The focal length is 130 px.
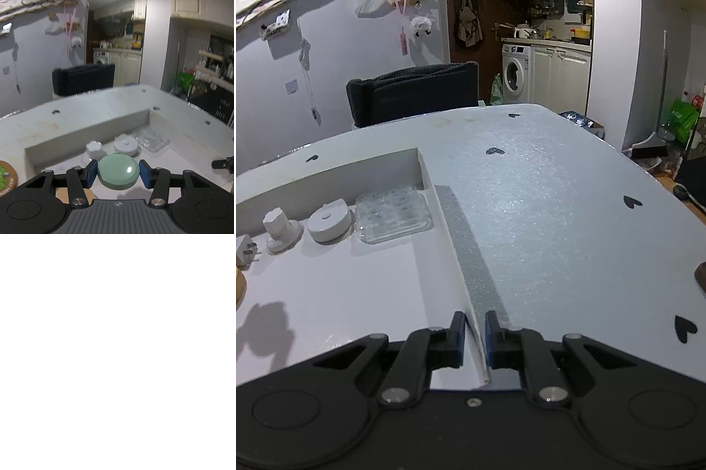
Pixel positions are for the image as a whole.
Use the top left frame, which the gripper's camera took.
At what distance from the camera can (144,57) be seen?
1833 mm

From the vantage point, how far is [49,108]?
434 mm

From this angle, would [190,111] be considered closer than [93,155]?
No

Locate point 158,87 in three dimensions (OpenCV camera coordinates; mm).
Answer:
(573, -421, 1787)

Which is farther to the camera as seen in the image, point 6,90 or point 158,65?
point 158,65

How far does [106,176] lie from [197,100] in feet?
5.504

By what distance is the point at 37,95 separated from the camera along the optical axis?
0.939 metres

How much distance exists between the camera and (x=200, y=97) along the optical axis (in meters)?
1.398

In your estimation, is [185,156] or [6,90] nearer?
[185,156]

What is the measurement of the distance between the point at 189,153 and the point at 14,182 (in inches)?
14.67

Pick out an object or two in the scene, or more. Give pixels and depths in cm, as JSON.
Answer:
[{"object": "green disc", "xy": [118, 173], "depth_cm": 12.2}]

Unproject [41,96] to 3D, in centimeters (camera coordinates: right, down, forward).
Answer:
(-61.3, -17.9, 95.9)

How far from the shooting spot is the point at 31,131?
31.7 centimetres

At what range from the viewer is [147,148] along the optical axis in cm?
28.0

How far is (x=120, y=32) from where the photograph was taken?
2648mm

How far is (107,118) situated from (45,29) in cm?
90.4

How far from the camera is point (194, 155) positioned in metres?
0.260

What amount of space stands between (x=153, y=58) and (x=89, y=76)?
4.402 ft
